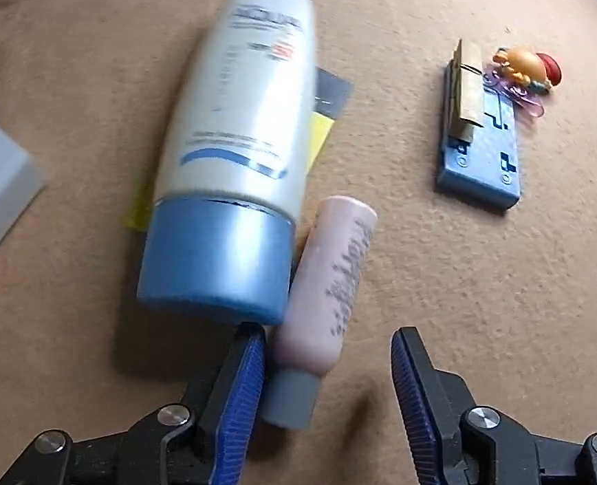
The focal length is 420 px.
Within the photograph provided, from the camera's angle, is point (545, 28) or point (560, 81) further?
point (545, 28)

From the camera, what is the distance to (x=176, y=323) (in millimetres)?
130

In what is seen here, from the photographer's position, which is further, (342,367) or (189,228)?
(342,367)

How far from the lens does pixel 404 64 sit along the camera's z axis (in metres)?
0.186

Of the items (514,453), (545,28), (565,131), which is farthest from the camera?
(545,28)

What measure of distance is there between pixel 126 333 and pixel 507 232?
0.150m

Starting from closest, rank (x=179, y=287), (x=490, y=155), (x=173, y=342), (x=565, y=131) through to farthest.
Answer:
1. (x=179, y=287)
2. (x=173, y=342)
3. (x=490, y=155)
4. (x=565, y=131)

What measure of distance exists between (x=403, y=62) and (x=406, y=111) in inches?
1.24

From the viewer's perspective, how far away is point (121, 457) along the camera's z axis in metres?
0.066

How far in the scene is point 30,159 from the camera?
0.399 feet

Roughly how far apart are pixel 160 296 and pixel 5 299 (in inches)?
2.70

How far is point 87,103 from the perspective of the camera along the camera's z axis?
0.153 metres

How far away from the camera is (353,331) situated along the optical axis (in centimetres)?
13.8

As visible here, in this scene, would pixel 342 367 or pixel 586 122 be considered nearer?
pixel 342 367

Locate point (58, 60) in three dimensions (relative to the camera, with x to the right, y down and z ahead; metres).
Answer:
(-0.112, -0.081, 0.159)

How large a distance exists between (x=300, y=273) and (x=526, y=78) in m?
0.157

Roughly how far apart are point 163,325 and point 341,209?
0.221ft

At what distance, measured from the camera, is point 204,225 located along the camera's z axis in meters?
0.112

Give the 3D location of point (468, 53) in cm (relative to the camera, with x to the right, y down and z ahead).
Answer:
(7.9, -8.9, 17.4)

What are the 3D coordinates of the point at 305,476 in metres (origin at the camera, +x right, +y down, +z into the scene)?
(0.001, 0.074, 0.119)

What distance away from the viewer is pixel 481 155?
163 mm

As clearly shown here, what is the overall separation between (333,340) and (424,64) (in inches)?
5.72

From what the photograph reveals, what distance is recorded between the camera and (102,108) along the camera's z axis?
15.3 centimetres
